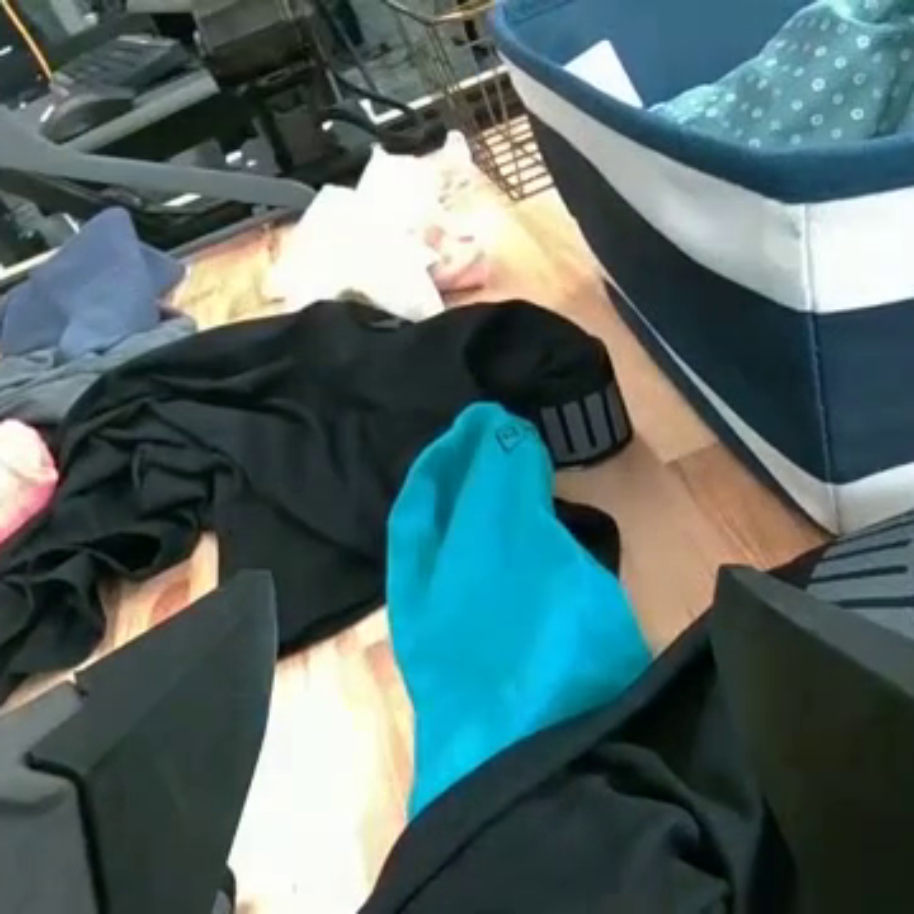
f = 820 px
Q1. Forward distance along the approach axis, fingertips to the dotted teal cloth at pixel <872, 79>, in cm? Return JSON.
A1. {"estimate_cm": 17.8}

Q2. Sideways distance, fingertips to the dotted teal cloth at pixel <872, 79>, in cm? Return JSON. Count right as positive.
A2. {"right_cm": 12.4}

